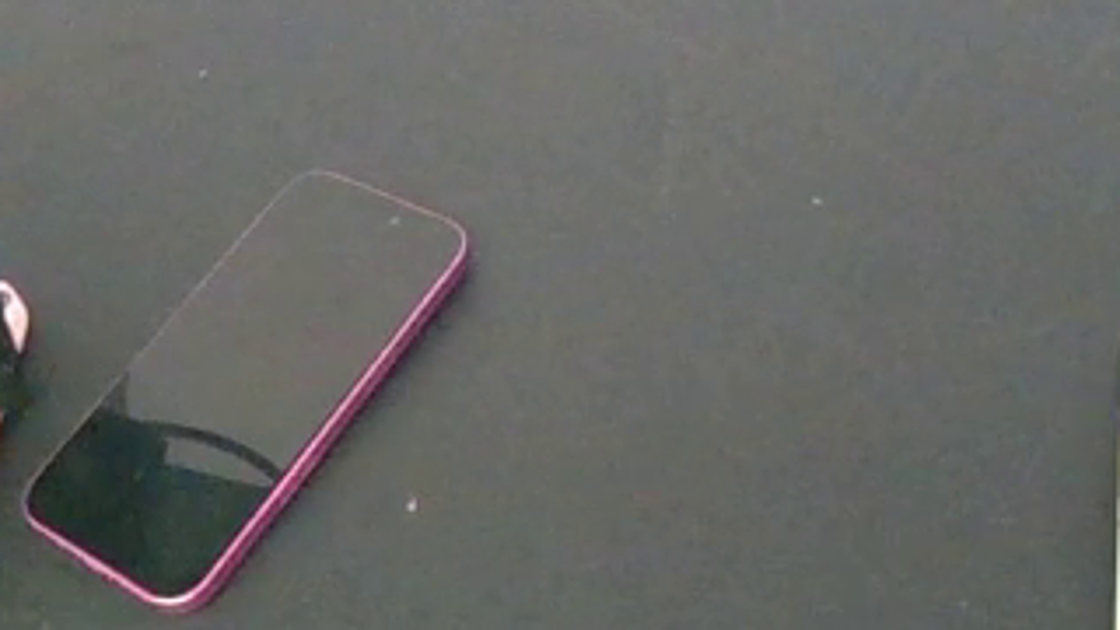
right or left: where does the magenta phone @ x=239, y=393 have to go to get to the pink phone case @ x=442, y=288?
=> right
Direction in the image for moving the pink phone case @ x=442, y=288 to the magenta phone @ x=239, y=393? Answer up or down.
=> down
